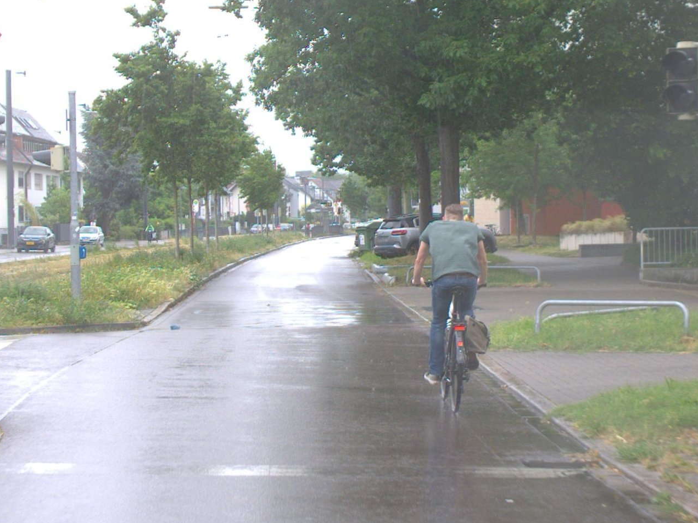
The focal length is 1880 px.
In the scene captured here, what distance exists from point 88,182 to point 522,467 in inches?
756

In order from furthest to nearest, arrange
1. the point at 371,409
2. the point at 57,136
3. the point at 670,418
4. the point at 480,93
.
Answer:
the point at 480,93, the point at 57,136, the point at 371,409, the point at 670,418

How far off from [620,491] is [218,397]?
612 cm

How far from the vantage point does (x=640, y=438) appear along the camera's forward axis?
1305 cm

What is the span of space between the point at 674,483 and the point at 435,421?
4.11 metres

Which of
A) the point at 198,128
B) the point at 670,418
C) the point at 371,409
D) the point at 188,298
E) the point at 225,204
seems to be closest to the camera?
the point at 670,418

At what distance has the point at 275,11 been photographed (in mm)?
46670

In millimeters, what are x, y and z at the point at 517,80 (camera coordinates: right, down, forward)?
(3720, -3977, 41814)

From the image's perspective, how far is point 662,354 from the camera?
20.4 meters

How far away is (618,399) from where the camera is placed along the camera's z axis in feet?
50.1

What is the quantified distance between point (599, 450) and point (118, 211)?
1416 centimetres

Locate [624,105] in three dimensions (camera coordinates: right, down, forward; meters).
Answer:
(6.73, -3.80, 46.23)

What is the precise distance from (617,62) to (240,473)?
113ft

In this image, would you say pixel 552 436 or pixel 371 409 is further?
pixel 371 409

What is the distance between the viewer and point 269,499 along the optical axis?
1051 cm

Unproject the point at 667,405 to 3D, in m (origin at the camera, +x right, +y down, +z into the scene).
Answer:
(2.45, 1.10, 14.56)

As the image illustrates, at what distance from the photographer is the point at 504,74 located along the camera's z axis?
1623 inches

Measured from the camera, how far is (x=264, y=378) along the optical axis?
18533 millimetres

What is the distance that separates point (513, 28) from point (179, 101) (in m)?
9.31

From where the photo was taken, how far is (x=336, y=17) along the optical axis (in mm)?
46759

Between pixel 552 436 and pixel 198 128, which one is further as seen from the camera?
pixel 198 128

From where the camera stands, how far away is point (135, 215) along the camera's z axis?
2641 centimetres

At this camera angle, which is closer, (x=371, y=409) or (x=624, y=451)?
(x=624, y=451)
